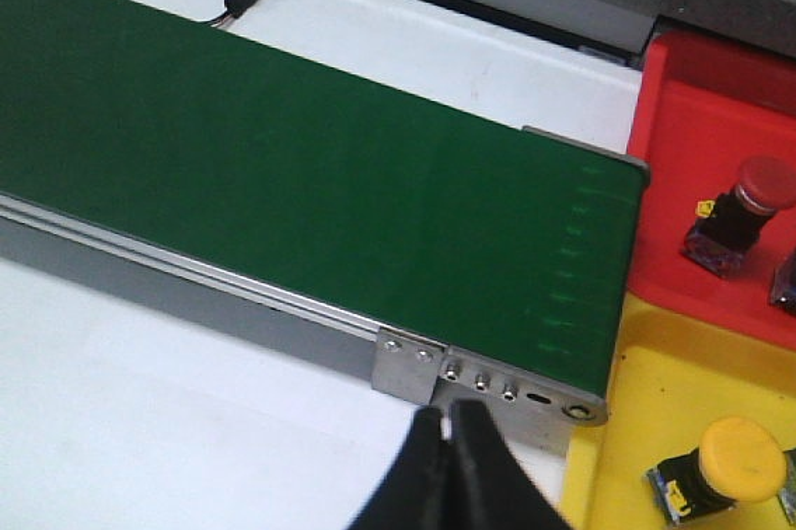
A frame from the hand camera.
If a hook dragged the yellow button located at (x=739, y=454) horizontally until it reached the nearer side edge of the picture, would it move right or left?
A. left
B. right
B
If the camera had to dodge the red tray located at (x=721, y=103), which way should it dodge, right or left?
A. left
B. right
A
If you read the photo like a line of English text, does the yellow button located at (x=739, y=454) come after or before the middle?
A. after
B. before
A
